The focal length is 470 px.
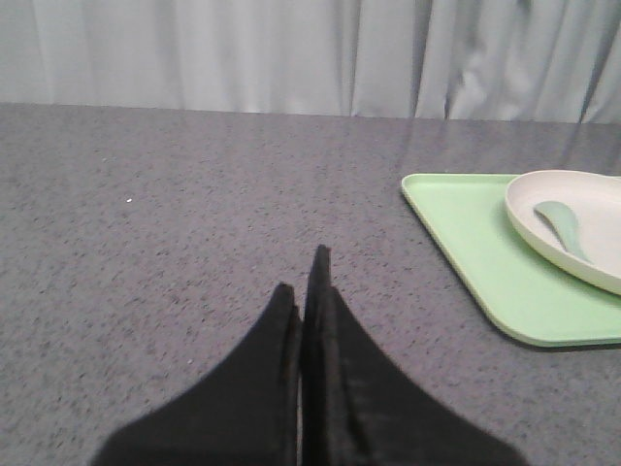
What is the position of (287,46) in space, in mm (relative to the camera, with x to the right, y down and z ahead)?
(-34, -241, 696)

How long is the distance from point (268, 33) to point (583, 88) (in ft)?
1.785

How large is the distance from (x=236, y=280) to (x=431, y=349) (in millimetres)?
157

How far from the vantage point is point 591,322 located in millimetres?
372

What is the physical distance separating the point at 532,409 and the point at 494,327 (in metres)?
0.071

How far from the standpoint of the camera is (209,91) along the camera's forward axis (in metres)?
0.713

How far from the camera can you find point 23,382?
0.929 ft

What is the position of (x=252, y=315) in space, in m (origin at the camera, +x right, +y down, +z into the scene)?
(-0.043, 0.076, 0.349)

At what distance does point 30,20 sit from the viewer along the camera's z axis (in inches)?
24.36

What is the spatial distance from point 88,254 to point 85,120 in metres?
0.316

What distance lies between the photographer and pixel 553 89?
80.8 centimetres

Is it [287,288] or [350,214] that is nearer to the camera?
[287,288]

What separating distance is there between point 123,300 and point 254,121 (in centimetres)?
40.6

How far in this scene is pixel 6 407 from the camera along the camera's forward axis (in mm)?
269

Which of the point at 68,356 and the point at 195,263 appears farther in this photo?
the point at 195,263

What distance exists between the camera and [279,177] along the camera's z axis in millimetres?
549

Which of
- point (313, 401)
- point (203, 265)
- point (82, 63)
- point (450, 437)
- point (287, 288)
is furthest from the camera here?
point (82, 63)

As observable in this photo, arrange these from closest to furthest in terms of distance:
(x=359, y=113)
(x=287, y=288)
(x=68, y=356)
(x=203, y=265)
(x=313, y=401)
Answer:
(x=313, y=401) → (x=287, y=288) → (x=68, y=356) → (x=203, y=265) → (x=359, y=113)

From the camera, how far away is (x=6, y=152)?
21.14 inches

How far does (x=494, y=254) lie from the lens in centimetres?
44.2

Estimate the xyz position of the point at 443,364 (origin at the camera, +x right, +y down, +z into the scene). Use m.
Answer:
(0.090, 0.103, 0.323)

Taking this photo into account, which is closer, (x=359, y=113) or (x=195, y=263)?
(x=195, y=263)

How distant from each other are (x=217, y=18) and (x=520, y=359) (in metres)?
0.565
